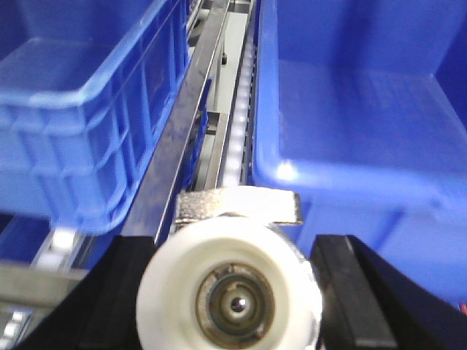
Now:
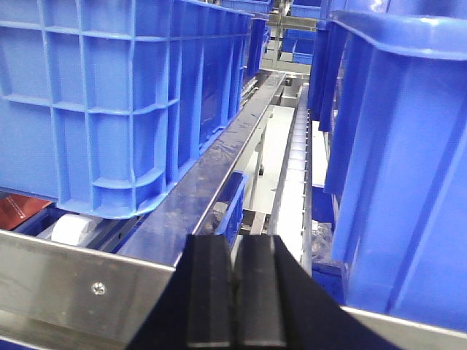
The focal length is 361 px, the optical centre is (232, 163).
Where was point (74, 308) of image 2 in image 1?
hidden
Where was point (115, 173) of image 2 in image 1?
[90, 203]
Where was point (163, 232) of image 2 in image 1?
hidden
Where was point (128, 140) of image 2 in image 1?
[95, 184]
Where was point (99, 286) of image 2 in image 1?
hidden
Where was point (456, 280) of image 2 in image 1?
hidden
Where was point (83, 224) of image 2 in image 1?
[72, 238]
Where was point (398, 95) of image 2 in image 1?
hidden
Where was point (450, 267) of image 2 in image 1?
hidden
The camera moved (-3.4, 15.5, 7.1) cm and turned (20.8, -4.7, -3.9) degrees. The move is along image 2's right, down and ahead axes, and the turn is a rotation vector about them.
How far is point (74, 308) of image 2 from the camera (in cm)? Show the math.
In image 1: hidden, so can't triangulate
Estimated depth ≈ 23.3 cm
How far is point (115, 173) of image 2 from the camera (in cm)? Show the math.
In image 1: (90, 203)
Lens distortion: small
With the camera's turn undone = (90, 203) rotated by (-20.8, 4.7, 3.9) degrees = (103, 334)
Disparity in y = 334 - 173 = 161 px
Pixels from centre = 334 - 163 = 171 px
Depth = (focal length × move down - pixels from centre × move ahead) / disparity = (361 × 15.5 - 171 × 7.1) / 161 = (5595.5 - 1214.1) / 161 = 4381.4 / 161 = 27.2 cm
